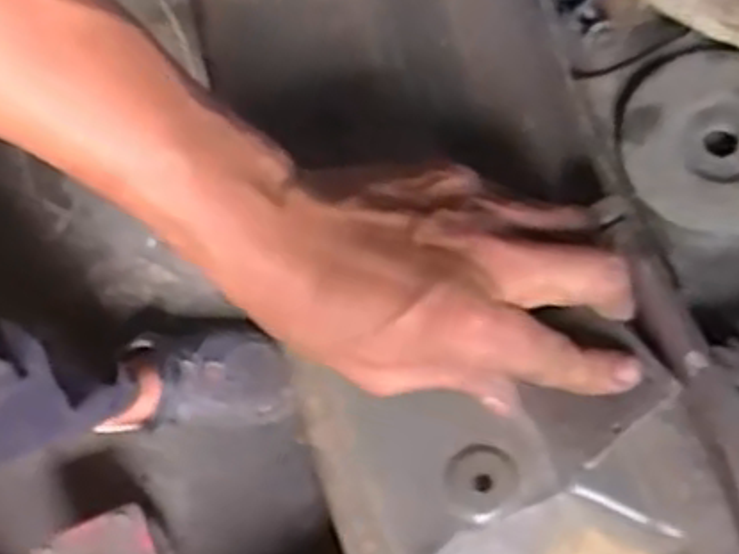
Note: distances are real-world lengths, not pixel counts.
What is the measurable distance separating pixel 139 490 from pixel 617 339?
882 millimetres

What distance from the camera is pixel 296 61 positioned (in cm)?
50.6

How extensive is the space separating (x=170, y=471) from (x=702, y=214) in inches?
32.68

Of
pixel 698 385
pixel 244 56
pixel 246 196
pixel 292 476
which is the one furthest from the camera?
pixel 292 476

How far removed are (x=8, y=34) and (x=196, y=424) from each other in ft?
2.889

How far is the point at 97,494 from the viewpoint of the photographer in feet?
3.987

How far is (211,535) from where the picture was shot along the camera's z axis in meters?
1.175

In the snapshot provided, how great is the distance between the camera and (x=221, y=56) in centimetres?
50.8

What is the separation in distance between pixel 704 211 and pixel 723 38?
85 mm

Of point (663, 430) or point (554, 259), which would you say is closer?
point (554, 259)

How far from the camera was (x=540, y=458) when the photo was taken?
1.471 ft

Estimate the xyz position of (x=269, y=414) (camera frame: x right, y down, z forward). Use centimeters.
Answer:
(-11.1, 15.2, 118.0)

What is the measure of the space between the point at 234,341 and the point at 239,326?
0.024 m

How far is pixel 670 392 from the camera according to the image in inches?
16.80

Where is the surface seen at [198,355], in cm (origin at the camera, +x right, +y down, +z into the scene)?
(-18.6, 8.6, 116.0)

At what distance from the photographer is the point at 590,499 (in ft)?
1.472

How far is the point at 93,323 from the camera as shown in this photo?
123.7cm

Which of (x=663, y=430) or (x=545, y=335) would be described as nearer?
(x=545, y=335)

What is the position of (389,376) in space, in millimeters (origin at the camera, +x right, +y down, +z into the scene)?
(7, 38, 401)

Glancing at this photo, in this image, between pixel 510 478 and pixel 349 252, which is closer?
pixel 349 252

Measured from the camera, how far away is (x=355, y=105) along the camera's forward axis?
503mm

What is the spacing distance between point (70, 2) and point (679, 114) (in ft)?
0.924

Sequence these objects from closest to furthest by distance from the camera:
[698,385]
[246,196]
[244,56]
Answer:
1. [246,196]
2. [698,385]
3. [244,56]
